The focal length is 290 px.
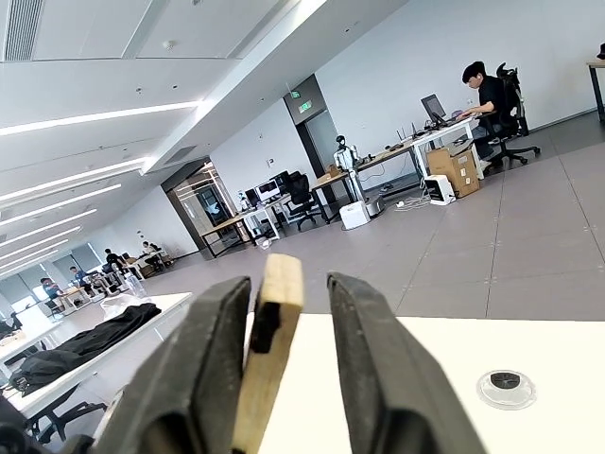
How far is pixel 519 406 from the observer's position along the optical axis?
299mm

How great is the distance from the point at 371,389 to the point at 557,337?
41.8 centimetres

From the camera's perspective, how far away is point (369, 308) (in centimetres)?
7.1

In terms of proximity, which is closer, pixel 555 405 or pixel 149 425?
pixel 149 425

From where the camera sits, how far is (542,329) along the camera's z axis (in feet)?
1.18

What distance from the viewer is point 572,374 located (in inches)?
11.78

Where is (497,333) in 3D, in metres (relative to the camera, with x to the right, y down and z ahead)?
(0.272, 0.109, 0.390)

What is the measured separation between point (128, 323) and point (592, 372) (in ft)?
4.14

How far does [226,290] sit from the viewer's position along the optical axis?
0.08m

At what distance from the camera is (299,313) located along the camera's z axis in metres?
0.09

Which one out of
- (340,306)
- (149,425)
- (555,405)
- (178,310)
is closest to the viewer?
(149,425)

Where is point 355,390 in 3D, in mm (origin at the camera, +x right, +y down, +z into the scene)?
(13, 31, 65)

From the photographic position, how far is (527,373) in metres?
0.33

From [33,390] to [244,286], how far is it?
129.1cm

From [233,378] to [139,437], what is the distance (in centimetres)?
3.0

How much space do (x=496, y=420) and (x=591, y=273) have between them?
1572 millimetres

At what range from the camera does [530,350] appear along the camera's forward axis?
1.138 feet

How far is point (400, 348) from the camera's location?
0.201 ft

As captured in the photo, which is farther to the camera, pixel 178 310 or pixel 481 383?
pixel 178 310

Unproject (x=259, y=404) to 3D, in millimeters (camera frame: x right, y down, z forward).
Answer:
(-12, 47, 90)

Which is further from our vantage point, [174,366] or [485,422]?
[485,422]

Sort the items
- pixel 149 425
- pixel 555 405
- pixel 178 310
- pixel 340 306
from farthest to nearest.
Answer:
pixel 178 310
pixel 555 405
pixel 340 306
pixel 149 425
